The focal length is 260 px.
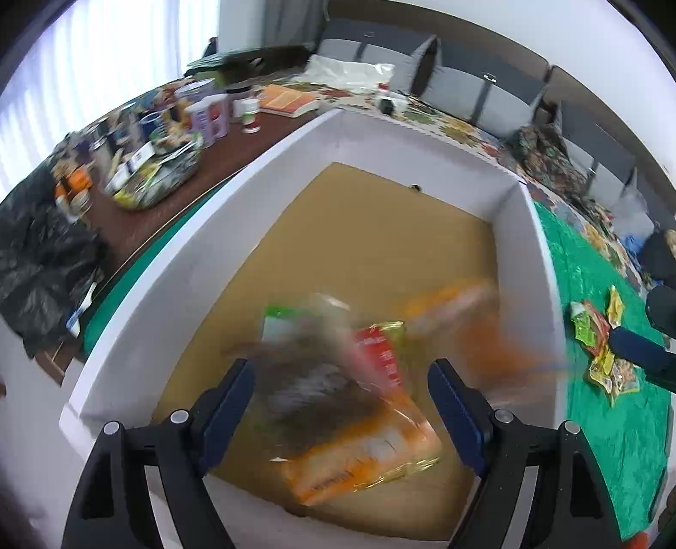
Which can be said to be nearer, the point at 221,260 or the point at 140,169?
the point at 221,260

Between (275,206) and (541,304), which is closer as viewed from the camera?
(541,304)

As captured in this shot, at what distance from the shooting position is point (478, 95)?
2.937 ft

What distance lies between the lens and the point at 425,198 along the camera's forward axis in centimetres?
39.7

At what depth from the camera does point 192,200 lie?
453 mm

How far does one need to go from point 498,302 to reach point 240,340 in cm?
28.7

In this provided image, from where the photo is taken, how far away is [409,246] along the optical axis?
323 millimetres

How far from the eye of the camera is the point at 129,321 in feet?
0.431

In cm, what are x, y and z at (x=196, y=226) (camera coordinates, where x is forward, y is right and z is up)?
(18.1, -10.8, 3.9)

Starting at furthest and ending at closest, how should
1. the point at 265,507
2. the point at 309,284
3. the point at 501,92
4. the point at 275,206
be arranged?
the point at 501,92 → the point at 275,206 → the point at 309,284 → the point at 265,507

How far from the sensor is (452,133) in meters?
0.853

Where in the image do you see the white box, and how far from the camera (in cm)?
(380,139), 36.6 cm

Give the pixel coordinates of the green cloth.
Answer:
(607, 426)

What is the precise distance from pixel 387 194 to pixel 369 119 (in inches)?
4.76

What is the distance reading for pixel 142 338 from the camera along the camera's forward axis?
0.489ft

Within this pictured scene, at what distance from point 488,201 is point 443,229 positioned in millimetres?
105

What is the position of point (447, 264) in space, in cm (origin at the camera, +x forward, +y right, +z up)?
(31.4, 13.8, 1.4)

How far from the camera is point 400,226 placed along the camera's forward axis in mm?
345

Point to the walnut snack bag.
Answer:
(337, 409)

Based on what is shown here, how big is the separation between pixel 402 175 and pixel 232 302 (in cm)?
32.0
